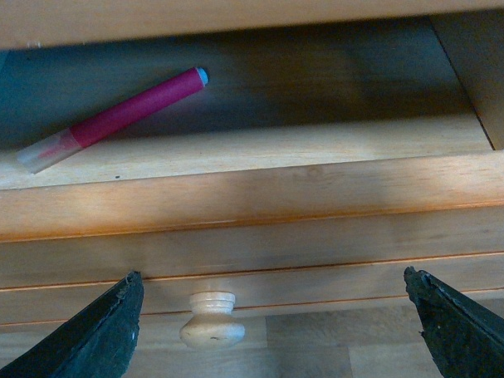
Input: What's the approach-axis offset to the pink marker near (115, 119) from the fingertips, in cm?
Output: Around 12.6 cm to go.
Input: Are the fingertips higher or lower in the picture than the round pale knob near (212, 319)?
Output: In the picture, the fingertips appear higher than the round pale knob near (212, 319).
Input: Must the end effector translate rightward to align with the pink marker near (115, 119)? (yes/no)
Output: no
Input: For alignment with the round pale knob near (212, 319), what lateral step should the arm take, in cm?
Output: About 1.9 cm left, I think.
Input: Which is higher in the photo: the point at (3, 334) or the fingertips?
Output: The fingertips are higher in the photo.
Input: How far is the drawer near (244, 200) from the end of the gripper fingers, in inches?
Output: Looks like 1.4 in.
